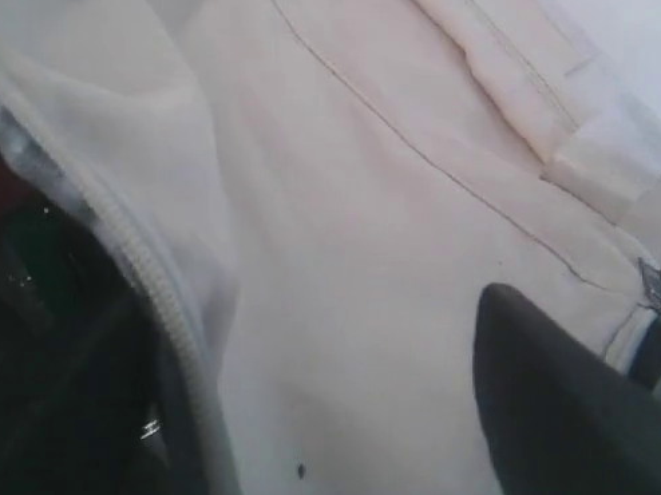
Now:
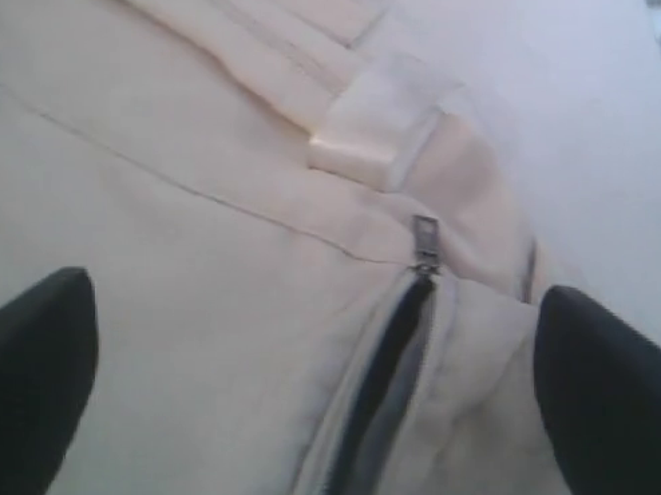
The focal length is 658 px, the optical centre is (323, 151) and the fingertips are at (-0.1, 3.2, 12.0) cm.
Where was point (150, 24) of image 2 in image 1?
[407, 0]
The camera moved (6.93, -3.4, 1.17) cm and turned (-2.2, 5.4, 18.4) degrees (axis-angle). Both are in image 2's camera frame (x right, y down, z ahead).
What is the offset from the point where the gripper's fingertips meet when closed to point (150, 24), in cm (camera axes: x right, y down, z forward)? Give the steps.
In image 1: (407, 0)
Lens distortion: small
With the camera's turn undone = (407, 0) rotated by (2.2, -5.4, -18.4) degrees = (290, -35)
Disparity in x = 290 - 150 = 140 px
Pixels from centre = 290 - 323 = -33 px
Depth = (focal length * move right - pixels from centre * move ahead) / disparity = (658 * 6.93 - (-33) * 1.17) / 140 = (4559.94 - (-38.61)) / 140 = 4598.55 / 140 = 32.8 cm
Right of the camera = (x - centre x) * depth / focal length = (150 - 323) * 32.8 / 658 = -8.6 cm
Down from the camera = (y - centre y) * depth / focal length = (24 - 151) * 32.8 / 658 = -6.3 cm
Offset = (right, down, depth) - fingertips = (-8.6, -6.3, 32.8) - (-0.1, 3.2, 12.0) = (-8.5, -9.5, 20.8) cm
Would closing now pinch that exact spot? no
